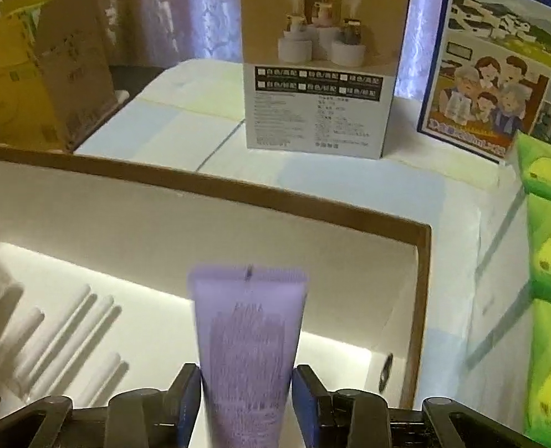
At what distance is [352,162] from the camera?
1.300ft

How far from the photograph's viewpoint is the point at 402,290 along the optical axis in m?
0.197

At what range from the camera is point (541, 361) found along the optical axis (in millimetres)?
151

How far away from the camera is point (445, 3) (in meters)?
0.329

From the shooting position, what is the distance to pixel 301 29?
311mm

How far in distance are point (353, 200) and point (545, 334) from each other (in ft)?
0.716

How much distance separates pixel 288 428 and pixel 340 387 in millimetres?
42

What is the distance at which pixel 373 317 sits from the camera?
22.7 cm

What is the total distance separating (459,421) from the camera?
7.7 centimetres

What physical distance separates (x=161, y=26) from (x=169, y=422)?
1642 millimetres

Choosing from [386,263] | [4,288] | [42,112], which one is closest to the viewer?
[386,263]

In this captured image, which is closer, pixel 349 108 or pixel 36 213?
pixel 36 213

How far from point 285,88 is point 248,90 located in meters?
0.032

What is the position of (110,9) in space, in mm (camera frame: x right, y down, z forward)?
(-643, -889, 1429)

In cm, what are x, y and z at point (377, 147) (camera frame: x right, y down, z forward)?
(9.8, -7.5, 38.9)

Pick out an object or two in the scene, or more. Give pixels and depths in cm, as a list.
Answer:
- white-lined brown box [149, 194]: 21.2 cm
- lilac plastic tube [249, 352]: 11.7 cm

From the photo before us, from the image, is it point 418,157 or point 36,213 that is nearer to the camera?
point 36,213

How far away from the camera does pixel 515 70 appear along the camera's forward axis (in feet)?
1.087
